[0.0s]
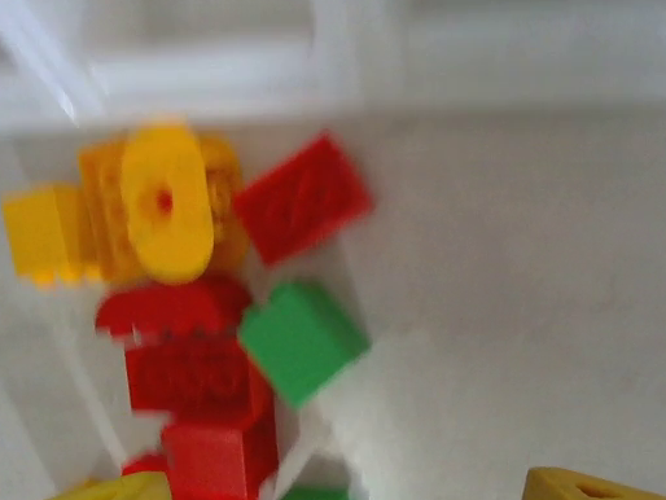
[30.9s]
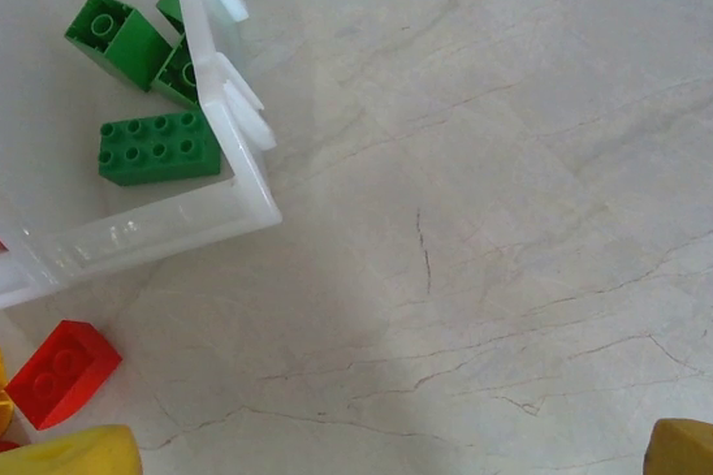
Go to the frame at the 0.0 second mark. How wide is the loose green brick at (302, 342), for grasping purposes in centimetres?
4.4 centimeters
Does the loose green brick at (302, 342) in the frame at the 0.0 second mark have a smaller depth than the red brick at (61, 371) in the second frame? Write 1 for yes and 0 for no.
1
